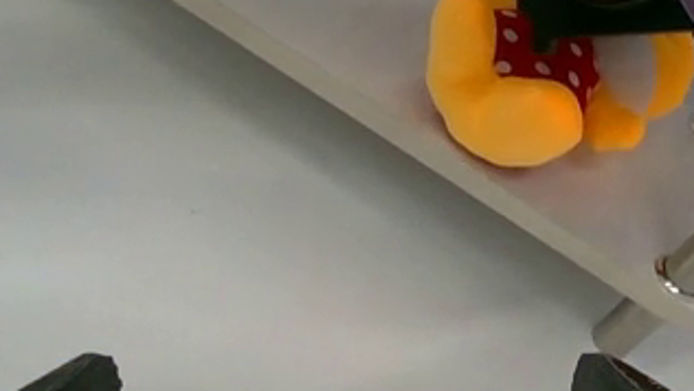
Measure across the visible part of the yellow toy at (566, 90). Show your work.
True size ≈ 12.6 cm
Edges: (431, 40), (649, 121)
Apparent size = sqrt((649 - 431)^2 + (121 - 40)^2) = 233 px
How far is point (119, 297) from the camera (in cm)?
39.1
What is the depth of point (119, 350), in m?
0.374
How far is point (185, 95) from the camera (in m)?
0.490
